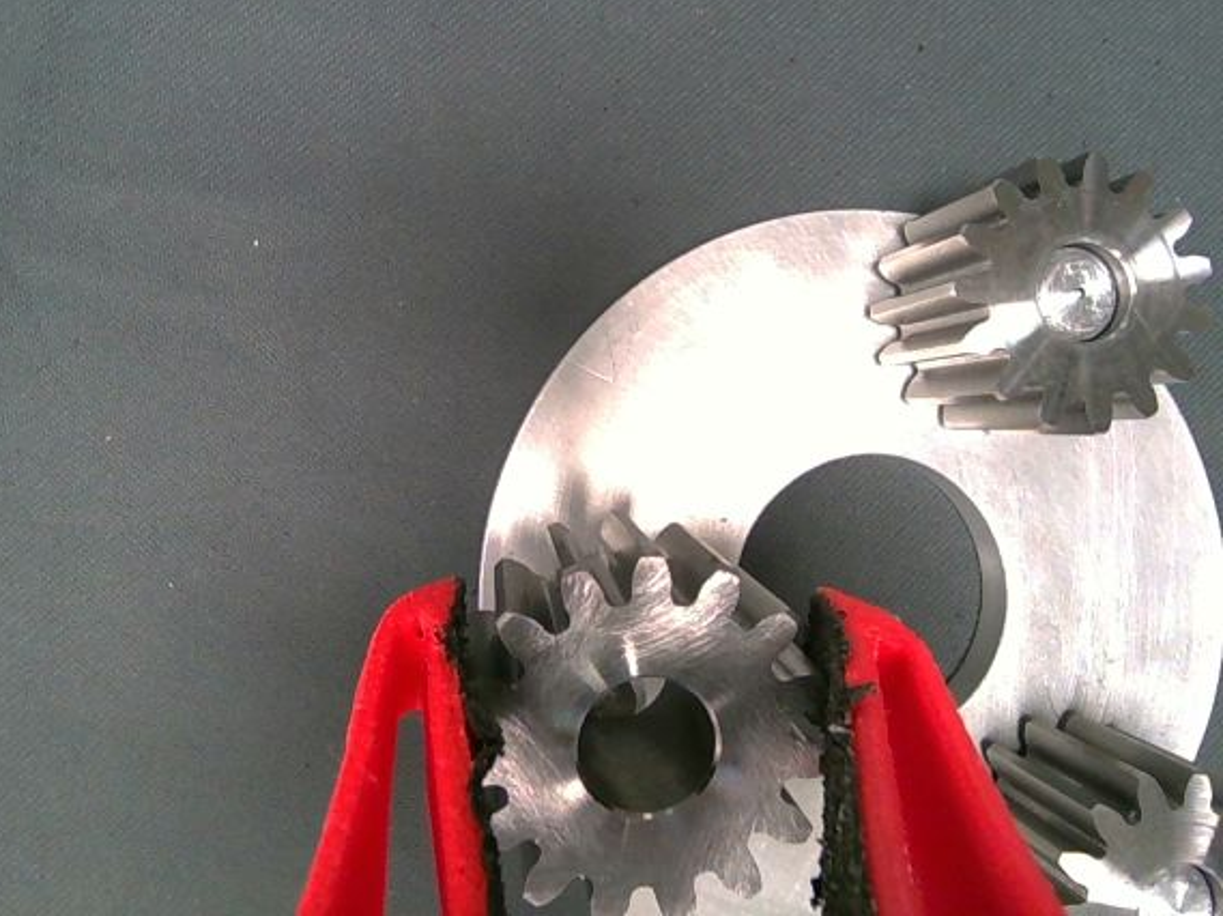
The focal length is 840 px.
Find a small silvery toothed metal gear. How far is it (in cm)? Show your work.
Location: (1039, 312)
Edge pixels: (1039, 160), (1039, 428)
Size in the image = 428 - 160 = 268 px
Physical size: about 3.9 cm
Distance from the camera = focal length * physical size / size in the image = 840 * 3.9 / 268 = 12.2 cm
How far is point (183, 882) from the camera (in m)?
0.133
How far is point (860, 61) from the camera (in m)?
0.152
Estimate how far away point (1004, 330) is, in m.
0.120
